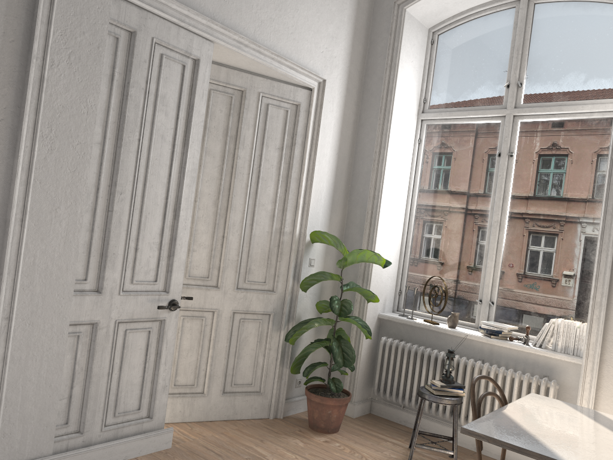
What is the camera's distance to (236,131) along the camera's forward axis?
4239mm

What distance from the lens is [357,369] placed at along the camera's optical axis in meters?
4.81

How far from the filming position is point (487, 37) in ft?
15.9

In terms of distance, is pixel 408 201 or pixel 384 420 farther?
pixel 408 201

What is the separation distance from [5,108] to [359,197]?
10.1 feet

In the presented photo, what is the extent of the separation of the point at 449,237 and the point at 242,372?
2227 millimetres

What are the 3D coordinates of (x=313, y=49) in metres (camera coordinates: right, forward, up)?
(0.06, 4.46, 1.55)

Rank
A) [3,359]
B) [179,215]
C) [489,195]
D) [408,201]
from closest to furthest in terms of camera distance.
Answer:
[3,359] < [179,215] < [489,195] < [408,201]

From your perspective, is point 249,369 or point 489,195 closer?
point 249,369

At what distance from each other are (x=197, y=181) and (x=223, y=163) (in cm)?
25

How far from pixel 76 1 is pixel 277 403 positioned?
10.9 ft

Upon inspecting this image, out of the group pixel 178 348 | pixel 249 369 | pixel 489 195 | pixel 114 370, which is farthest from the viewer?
pixel 489 195

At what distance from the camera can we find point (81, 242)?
3.10 meters

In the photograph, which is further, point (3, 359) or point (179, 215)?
point (179, 215)

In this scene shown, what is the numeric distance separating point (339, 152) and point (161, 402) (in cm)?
261

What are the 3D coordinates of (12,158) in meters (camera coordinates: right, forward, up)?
(-1.51, 2.73, 0.39)

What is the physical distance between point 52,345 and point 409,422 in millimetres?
3110

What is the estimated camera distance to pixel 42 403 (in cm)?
298

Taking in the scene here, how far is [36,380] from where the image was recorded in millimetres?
2939

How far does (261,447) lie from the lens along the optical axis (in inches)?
152

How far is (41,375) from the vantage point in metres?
2.95

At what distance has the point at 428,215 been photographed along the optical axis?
16.6 feet

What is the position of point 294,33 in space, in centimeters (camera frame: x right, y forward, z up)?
(-10, 426, 161)
